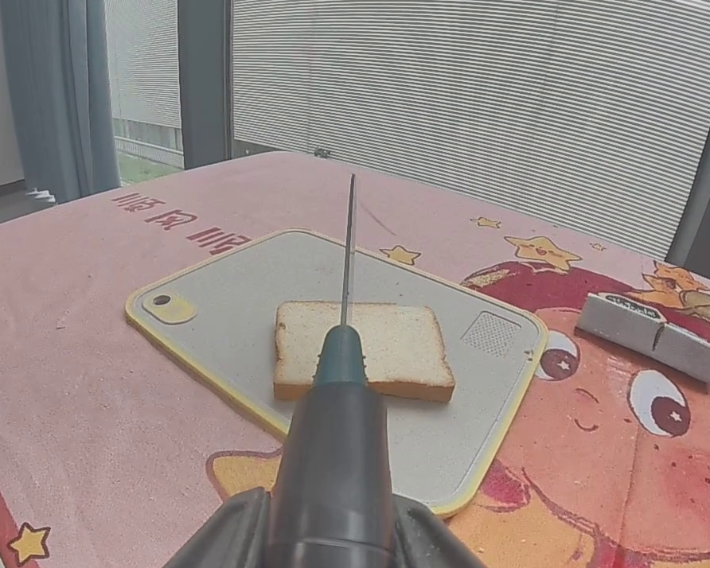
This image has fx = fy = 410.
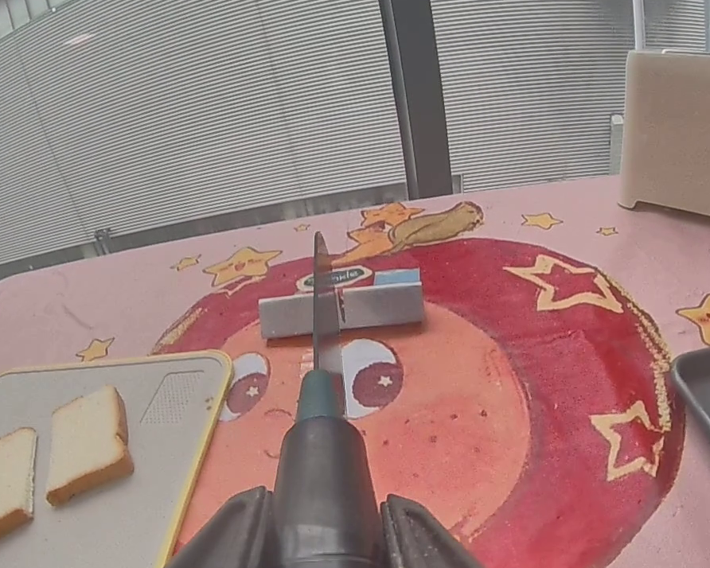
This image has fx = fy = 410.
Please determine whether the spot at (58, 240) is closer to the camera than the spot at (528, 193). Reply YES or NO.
NO
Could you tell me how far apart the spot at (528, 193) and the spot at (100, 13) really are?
94.9 cm
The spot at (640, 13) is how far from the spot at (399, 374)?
94.6 cm
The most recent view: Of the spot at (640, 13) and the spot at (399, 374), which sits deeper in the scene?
the spot at (640, 13)
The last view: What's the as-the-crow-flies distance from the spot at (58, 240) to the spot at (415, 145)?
100.5 cm
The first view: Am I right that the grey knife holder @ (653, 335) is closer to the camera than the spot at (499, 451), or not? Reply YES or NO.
NO
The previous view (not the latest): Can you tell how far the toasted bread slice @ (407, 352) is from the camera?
23.4 cm
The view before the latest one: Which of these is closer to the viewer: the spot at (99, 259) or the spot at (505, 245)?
the spot at (99, 259)
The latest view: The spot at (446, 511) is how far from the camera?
16.2 cm
